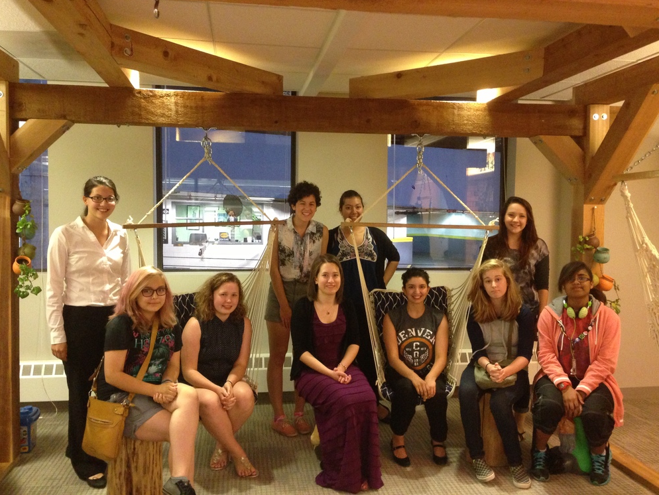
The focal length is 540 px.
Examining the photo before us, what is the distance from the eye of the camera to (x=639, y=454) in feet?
8.94

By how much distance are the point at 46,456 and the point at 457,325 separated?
7.01 feet

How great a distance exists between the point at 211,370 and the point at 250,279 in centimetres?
54

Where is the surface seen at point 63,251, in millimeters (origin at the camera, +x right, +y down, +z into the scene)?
(-1116, 15, 2268)

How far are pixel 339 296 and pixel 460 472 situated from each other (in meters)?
0.99

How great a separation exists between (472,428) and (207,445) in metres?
1.34

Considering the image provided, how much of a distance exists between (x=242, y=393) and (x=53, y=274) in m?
0.95

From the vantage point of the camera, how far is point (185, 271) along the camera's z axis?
3506 mm

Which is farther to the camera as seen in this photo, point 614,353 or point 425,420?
point 425,420

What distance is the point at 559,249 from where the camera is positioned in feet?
12.3

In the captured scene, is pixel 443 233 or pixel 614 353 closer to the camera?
pixel 614 353

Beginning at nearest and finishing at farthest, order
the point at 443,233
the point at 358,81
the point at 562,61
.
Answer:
the point at 562,61 → the point at 358,81 → the point at 443,233

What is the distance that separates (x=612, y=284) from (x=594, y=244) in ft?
0.73

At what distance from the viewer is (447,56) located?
281 centimetres

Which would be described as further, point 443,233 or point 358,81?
point 443,233

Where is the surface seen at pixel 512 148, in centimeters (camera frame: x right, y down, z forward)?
(126, -68, 372)

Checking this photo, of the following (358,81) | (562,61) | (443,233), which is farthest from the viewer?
(443,233)

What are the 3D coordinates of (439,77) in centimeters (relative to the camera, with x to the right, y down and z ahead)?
(56, -86, 272)

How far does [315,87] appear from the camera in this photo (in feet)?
10.3

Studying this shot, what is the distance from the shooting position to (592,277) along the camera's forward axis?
8.25ft

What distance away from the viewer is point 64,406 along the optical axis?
331cm

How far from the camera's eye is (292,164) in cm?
367

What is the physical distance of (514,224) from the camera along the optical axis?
2.68m
